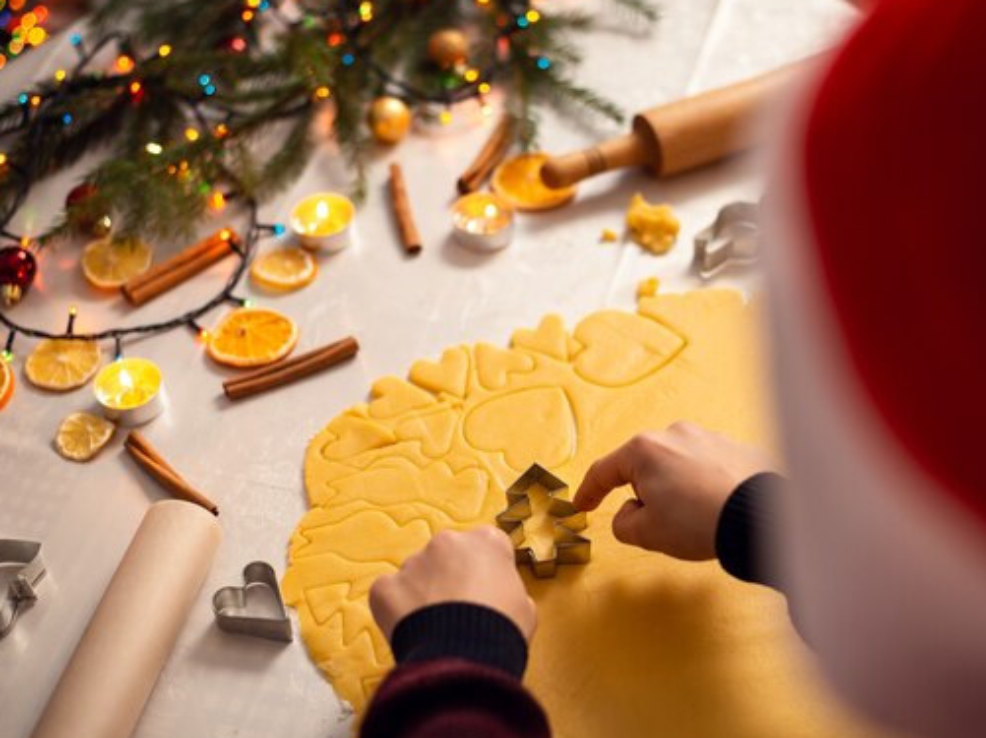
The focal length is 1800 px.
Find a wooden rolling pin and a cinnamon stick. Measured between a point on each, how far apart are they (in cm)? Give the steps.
Wooden rolling pin: pixel (679, 132), depth ≈ 115.6 cm
Cinnamon stick: pixel (290, 369), depth ≈ 106.6 cm
Gap across the image ≈ 28.2 cm
Depth gap = 115.6 - 106.6 = 9.0 cm
Total distance = √(gap across the image² + depth gap²) = √(28.2² + 9.0²) = 29.6 cm
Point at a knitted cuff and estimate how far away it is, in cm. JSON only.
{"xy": [461, 636], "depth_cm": 83.3}
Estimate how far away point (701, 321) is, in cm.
107.6
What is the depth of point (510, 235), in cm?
114.3
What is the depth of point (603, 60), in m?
1.282
